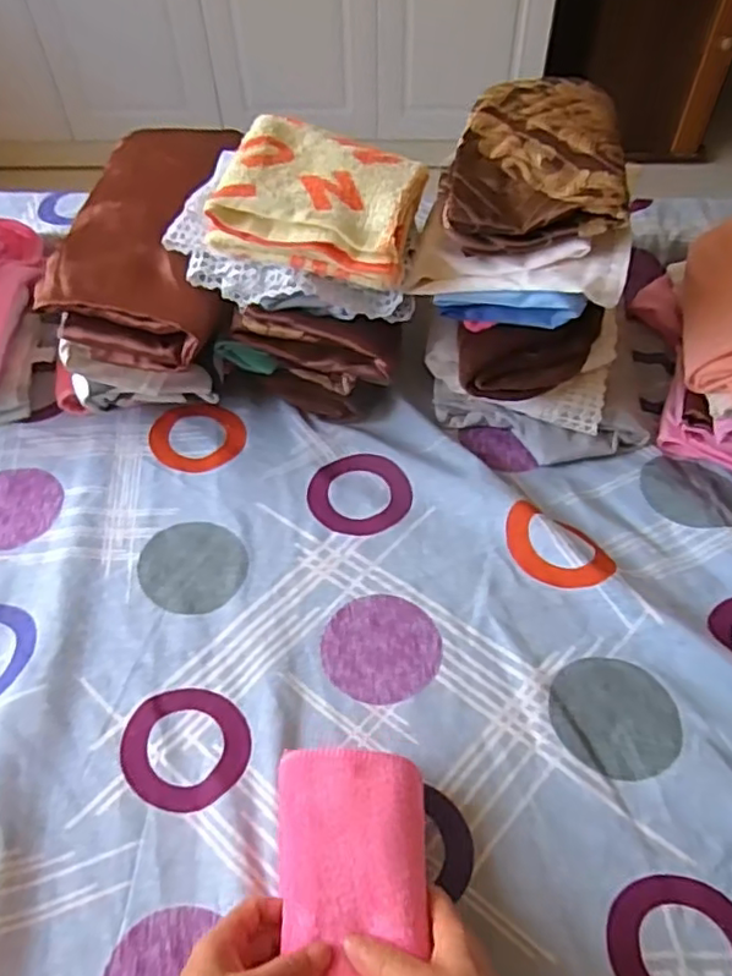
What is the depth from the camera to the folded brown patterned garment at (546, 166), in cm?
61.1
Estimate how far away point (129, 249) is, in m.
0.63
